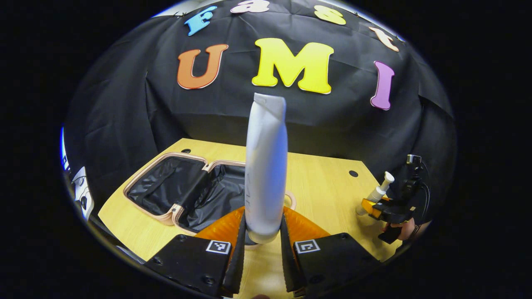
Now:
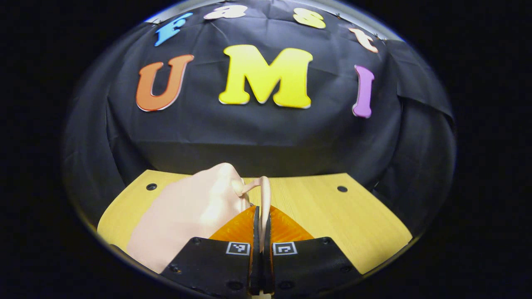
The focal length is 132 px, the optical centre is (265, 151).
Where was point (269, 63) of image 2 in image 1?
[295, 54]
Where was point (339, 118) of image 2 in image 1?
[356, 106]
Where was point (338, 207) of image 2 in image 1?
[346, 189]
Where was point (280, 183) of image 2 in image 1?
[297, 158]
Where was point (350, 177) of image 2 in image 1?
[364, 165]
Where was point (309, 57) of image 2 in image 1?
[331, 51]
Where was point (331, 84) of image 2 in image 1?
[351, 76]
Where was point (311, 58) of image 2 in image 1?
[332, 51]
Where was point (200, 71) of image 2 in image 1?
[235, 58]
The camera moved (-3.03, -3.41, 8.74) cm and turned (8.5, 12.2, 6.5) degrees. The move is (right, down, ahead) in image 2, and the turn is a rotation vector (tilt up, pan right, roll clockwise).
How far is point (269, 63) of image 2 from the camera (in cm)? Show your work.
In image 1: (295, 54)
Lens distortion: too large to triangulate
Depth by eye ≈ 37.1 cm
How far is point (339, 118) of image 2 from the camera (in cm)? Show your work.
In image 1: (356, 106)
Lens distortion: too large to triangulate
Depth by eye ≈ 46.7 cm
